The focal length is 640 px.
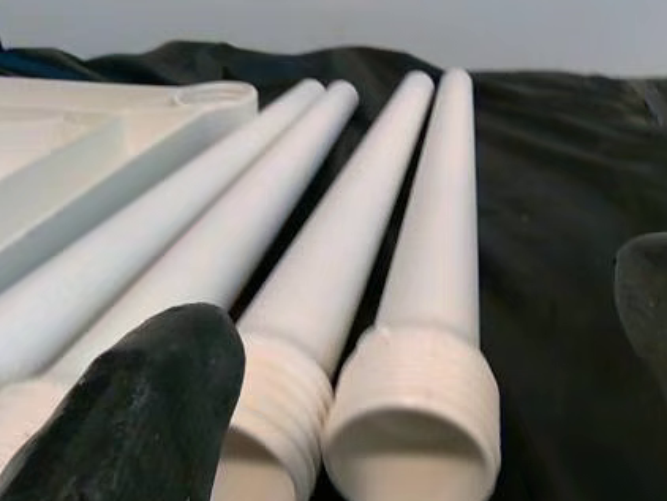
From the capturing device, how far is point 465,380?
7.36 inches

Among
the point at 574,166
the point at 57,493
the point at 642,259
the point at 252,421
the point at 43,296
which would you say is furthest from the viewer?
the point at 574,166

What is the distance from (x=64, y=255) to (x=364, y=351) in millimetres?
147

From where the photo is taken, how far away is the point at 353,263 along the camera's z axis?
0.276 metres

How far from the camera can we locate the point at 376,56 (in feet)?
2.043

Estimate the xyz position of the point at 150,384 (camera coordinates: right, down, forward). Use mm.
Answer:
(-20, 15, 73)

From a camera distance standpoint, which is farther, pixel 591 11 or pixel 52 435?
pixel 591 11

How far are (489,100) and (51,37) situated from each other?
49.1 cm

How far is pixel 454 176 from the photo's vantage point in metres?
0.340

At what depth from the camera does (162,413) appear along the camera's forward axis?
0.073 metres

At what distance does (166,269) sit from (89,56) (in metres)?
0.528

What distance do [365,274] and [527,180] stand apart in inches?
7.50

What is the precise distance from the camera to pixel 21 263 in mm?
286

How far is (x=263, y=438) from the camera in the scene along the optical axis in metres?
0.177

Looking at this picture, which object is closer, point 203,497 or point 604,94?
point 203,497

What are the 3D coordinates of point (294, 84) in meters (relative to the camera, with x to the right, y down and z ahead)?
(-0.037, -0.160, 0.608)

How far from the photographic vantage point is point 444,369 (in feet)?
0.620

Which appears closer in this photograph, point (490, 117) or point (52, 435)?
point (52, 435)

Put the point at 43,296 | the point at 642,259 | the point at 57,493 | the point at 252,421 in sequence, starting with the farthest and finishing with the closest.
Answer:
the point at 43,296
the point at 252,421
the point at 642,259
the point at 57,493

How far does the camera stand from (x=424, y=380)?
185 mm

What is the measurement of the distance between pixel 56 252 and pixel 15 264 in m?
0.023

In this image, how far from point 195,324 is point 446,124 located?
37.1 cm

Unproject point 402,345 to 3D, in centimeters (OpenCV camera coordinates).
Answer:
(2.2, 2.9, 19.8)
